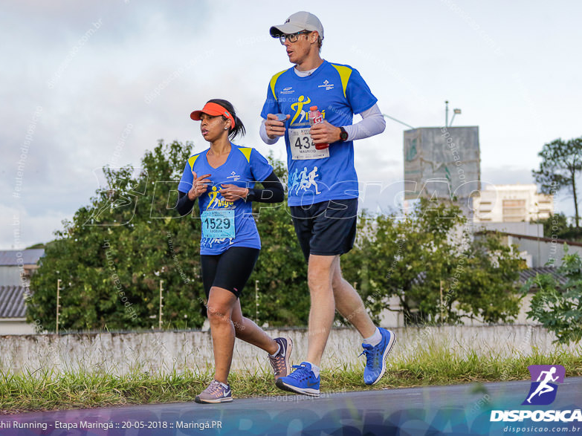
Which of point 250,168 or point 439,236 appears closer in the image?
point 250,168

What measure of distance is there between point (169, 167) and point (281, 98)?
82.6 ft

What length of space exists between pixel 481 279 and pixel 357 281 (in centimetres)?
499

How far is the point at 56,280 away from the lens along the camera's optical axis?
1143 inches

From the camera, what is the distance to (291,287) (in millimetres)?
26563

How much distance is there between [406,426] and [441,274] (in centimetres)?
2450

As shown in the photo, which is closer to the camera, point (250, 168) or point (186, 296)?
point (250, 168)

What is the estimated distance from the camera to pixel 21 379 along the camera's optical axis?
510 cm

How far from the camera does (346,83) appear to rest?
4350mm

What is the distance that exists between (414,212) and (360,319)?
24.5m

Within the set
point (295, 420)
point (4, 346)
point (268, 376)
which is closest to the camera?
point (295, 420)

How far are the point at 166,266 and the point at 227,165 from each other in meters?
21.9

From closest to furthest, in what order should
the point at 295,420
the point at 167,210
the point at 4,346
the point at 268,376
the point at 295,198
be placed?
the point at 295,420
the point at 295,198
the point at 268,376
the point at 4,346
the point at 167,210

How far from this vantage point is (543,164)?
5483cm

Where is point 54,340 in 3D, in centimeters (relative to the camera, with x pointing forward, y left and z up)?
(1209, 410, -213)

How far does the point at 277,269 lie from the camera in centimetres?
2584

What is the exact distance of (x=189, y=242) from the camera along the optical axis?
83.4 ft

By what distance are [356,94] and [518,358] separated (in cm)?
339

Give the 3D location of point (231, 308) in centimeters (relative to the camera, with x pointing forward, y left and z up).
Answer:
(462, 39, -60)

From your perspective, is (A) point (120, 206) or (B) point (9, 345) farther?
(A) point (120, 206)

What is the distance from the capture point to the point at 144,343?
12.6m

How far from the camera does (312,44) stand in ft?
14.3

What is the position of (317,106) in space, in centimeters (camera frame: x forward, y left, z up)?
(432, -16, 69)
